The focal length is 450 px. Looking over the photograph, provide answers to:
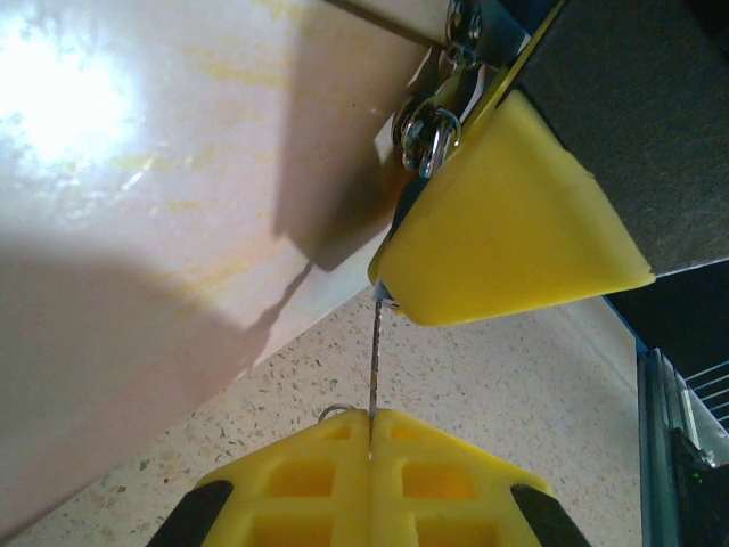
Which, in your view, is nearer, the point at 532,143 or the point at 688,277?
the point at 532,143

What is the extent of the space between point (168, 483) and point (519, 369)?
0.274m

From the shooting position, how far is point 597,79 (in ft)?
0.224

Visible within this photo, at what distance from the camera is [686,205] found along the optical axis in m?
0.069

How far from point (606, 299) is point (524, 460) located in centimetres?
50.9

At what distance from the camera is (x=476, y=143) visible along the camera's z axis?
70 millimetres

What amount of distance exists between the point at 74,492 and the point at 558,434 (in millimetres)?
307

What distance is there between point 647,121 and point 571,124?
0.040 feet

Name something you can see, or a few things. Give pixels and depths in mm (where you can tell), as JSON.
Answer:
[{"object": "pink tin", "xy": [171, 171]}, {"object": "key", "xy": [374, 356]}, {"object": "padlock", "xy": [433, 125], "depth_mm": 95}]

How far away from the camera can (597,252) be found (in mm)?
68

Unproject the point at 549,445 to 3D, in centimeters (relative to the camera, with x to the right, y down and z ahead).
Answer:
(12.9, 12.0, 30.7)

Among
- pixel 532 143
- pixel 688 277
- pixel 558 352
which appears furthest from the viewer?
pixel 688 277

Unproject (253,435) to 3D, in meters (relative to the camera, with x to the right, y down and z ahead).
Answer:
(-0.042, 0.062, 0.167)

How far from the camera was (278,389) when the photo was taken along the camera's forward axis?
187mm

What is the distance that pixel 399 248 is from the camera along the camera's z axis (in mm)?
82

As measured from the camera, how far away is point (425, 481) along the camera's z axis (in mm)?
72

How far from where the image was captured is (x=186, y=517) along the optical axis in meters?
0.056

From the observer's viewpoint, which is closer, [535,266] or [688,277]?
[535,266]
